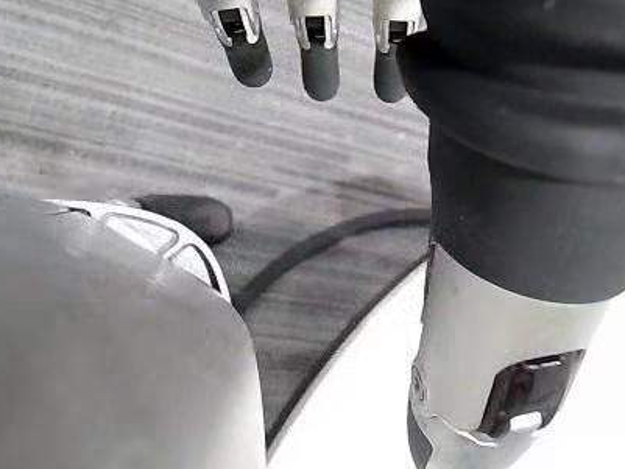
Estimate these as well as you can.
Tell me the distance between the camera and the spot at (35, 457).
a. 1.1 inches b. 0.2 inches c. 2.2 inches d. 0.5 inches
c
Find the distance between the spot at (579, 321) and the camera.
a. 2.6 inches b. 0.9 inches c. 1.5 inches
a
Quick one: depth of the spot at (574, 345)?
a. 3.8 inches b. 2.7 inches
b
Find which of the spot at (38, 273) and the spot at (494, 36) lies farther from the camera.
a. the spot at (494, 36) b. the spot at (38, 273)
b
i need the depth for the spot at (487, 183)
a. 2.3 inches b. 4.9 inches c. 1.1 inches
a
